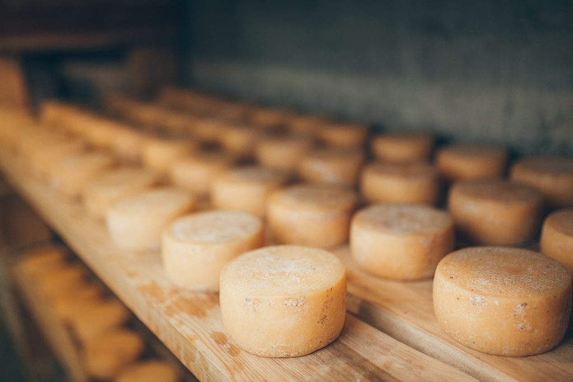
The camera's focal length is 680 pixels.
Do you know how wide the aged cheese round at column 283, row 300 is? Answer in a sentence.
Edge to edge, the aged cheese round at column 283, row 300 spans 140 millimetres.
